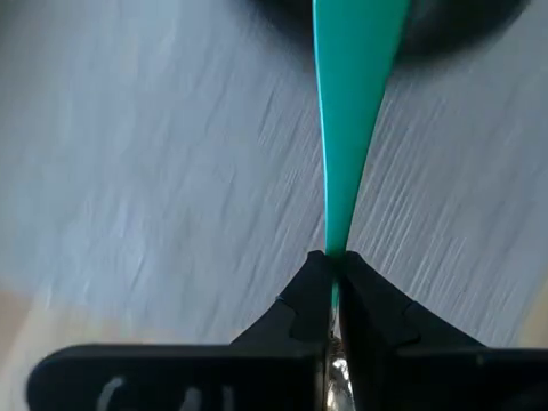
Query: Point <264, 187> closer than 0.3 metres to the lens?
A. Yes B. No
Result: A
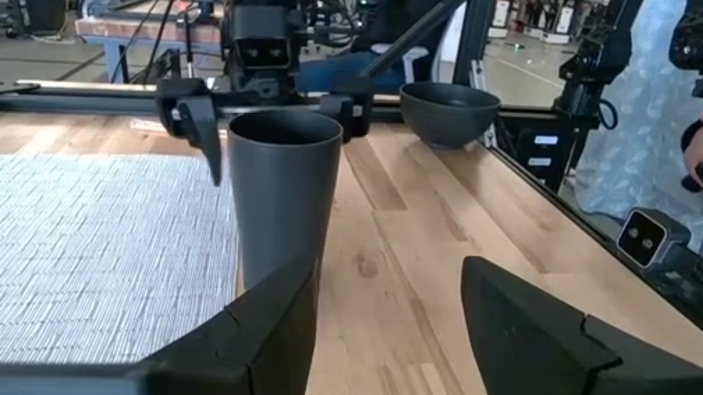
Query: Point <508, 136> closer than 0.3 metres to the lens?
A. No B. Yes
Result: A
